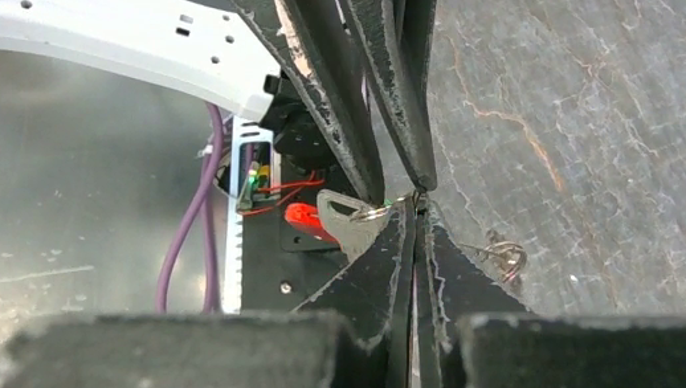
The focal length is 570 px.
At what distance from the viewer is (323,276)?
19.41 inches

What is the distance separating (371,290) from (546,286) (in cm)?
41.6

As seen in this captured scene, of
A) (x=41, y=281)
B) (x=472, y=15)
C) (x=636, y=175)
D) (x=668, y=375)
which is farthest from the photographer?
(x=472, y=15)

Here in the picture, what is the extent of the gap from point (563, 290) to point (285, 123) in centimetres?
26.3

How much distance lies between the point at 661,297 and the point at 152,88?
0.505 meters

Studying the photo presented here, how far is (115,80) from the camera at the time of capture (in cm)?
59.4

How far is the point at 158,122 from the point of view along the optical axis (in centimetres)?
57.0

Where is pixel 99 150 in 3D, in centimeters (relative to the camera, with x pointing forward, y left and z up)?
(56.8, 22.4, 4.3)

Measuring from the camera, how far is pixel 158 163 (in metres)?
0.554

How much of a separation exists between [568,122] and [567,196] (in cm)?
7.5

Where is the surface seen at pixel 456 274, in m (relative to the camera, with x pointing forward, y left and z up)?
(0.095, -0.019, -0.013)

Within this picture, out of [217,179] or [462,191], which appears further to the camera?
[217,179]

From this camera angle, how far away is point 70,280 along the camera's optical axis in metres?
0.525

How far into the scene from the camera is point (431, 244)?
111mm

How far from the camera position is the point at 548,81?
531 mm

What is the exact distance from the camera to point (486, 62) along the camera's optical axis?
1.796ft

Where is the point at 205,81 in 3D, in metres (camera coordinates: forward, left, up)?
(0.393, 0.090, 0.076)

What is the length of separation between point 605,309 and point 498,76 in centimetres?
23.7

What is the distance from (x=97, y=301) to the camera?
0.515 metres

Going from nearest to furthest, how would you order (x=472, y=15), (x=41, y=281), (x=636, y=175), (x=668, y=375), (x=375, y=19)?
(x=668, y=375) < (x=375, y=19) < (x=636, y=175) < (x=41, y=281) < (x=472, y=15)

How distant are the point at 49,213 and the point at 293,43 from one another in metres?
0.489

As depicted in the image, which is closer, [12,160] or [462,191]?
[462,191]
